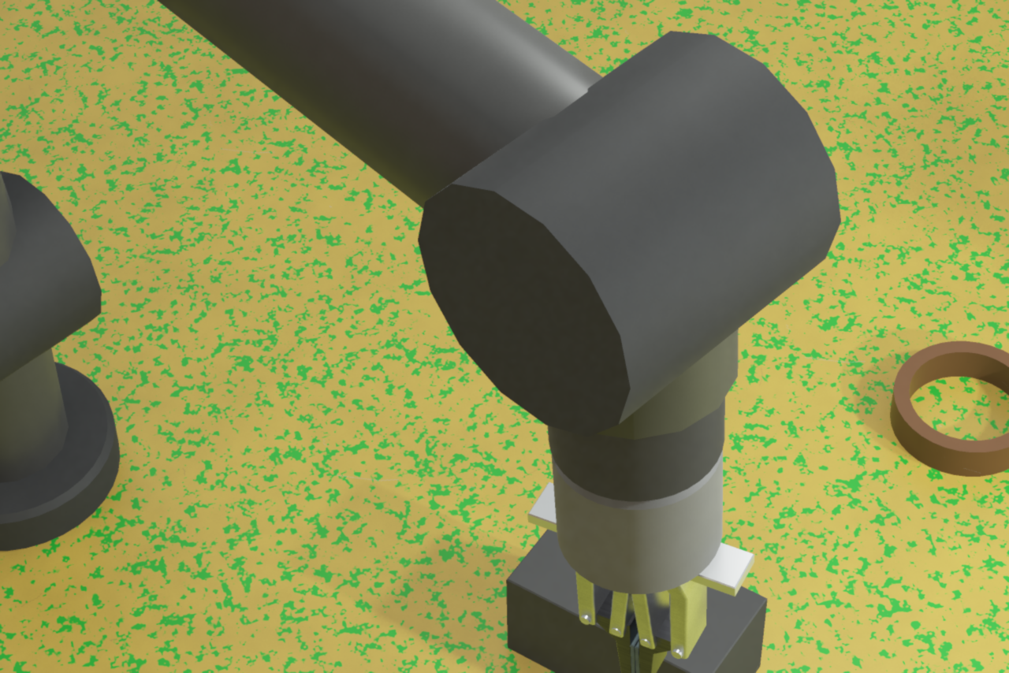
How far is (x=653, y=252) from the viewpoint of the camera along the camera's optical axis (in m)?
0.865

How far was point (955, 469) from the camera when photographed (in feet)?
5.215

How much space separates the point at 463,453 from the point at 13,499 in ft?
0.939

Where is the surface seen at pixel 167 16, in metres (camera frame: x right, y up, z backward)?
(-0.258, 0.245, -1.911)

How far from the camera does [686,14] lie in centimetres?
190.6

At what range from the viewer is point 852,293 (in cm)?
170.4

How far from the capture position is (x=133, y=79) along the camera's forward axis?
186.2 cm

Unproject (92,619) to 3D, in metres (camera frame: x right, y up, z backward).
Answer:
(-0.251, -0.173, -1.525)

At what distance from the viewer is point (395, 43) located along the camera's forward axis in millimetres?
933

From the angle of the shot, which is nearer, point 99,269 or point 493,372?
point 493,372

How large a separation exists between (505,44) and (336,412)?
735mm

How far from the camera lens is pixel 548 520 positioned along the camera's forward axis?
41.66 inches

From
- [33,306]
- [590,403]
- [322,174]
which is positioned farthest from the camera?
[322,174]

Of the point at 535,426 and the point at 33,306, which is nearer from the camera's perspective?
the point at 33,306

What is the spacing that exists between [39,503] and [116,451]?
0.070 meters

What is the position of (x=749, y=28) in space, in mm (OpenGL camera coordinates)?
(186, 233, -1893)

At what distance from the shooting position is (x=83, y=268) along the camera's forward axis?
1474mm

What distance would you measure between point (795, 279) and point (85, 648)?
71.2 cm

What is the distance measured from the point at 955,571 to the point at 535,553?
0.270 meters

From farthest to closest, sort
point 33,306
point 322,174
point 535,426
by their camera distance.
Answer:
point 322,174, point 535,426, point 33,306

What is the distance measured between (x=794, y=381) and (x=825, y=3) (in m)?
0.391

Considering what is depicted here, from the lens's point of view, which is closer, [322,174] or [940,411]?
[940,411]

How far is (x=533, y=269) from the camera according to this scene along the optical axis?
87.4 cm
